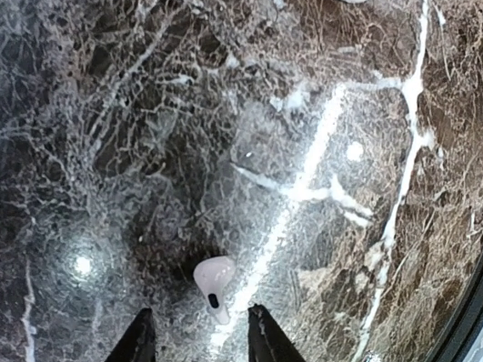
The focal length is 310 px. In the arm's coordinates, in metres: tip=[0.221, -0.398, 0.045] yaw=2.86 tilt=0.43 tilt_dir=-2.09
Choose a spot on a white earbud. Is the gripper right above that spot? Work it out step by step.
White earbud: pixel (215, 272)
Going straight down, the gripper lands at: (196, 287)
Error right in the image ≈ 0.008 m
Error up in the image ≈ 0.006 m
Image right, in the arm's axes = (cos(yaw), sin(yaw)) = (cos(2.86), sin(2.86)) = (-0.961, 0.278)
Image up, in the arm's axes = (-sin(yaw), cos(yaw)) = (-0.278, -0.961)
Move = error right × image right + error up × image up = 0.008 × (-0.961, 0.278) + 0.006 × (-0.278, -0.961) = (-0.009, -0.004) m
Goal = tip + move = (0.221, -0.398) + (-0.009, -0.004) = (0.212, -0.402) m
Length of the move = √((-0.009)² + (-0.004)²) = 0.010 m
Lined up (within 0.02 m)? 0.010 < 0.02, so yes
